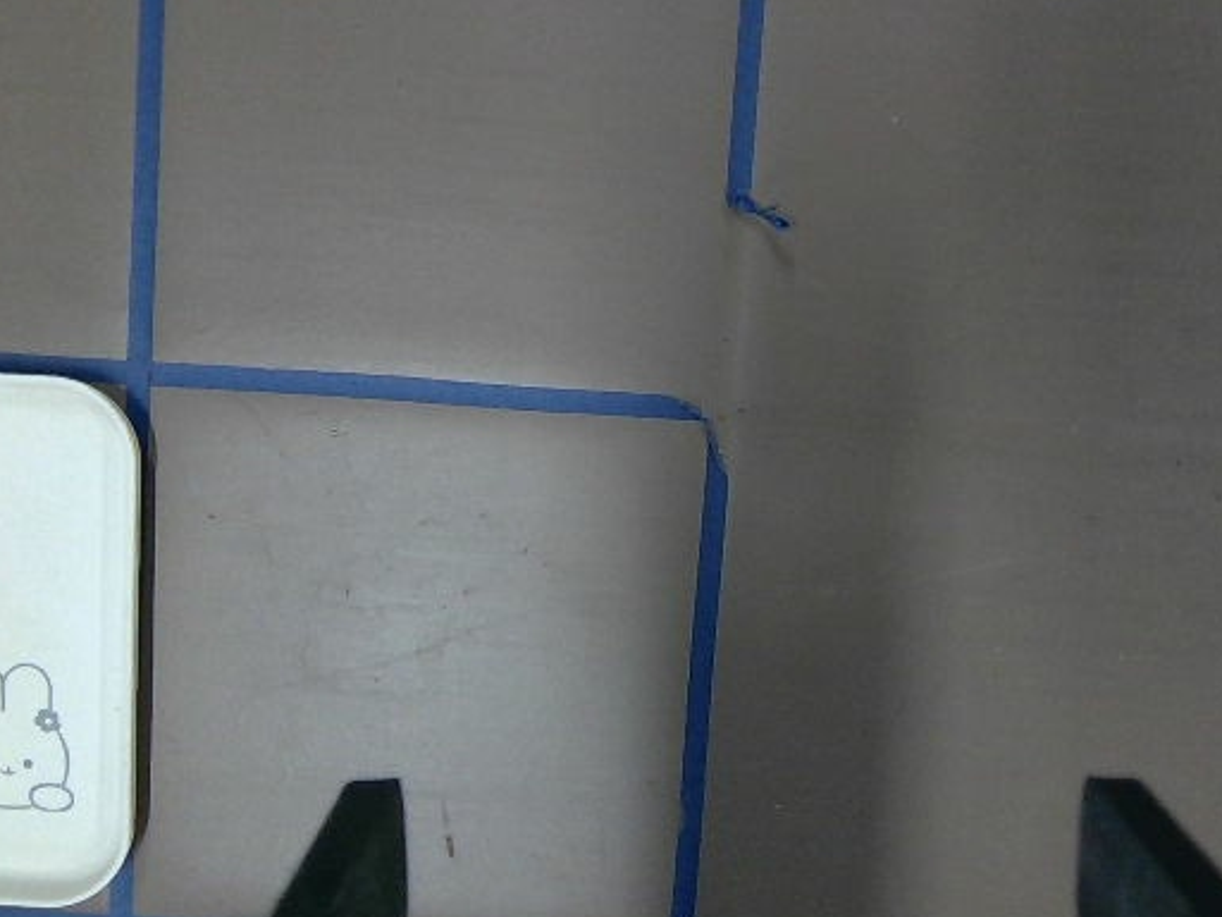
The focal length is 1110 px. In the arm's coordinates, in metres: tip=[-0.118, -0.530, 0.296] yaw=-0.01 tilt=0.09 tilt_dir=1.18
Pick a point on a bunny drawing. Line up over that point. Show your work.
Bunny drawing: pixel (5, 751)
Spot straight below the gripper: (680, 516)
Offset right in the image ≈ -0.287 m
Offset up in the image ≈ -0.093 m
Image right, in the arm's axes = (cos(yaw), sin(yaw)) = (cos(-0.01), sin(-0.01)) = (1.000, -0.010)
Image up, in the arm's axes = (-sin(yaw), cos(yaw)) = (0.010, 1.000)
Move = offset right × image right + offset up × image up = -0.287 × (1.000, -0.010) + (-0.093) × (0.010, 1.000) = (-0.288, -0.090) m
Goal = tip + move = (-0.118, -0.530) + (-0.288, -0.090) = (-0.406, -0.620) m
Length of the move = √((-0.288)² + (-0.090)²) = 0.302 m
Lined up before moving (within 0.02 m)? 0.302 ≥ 0.02, so no
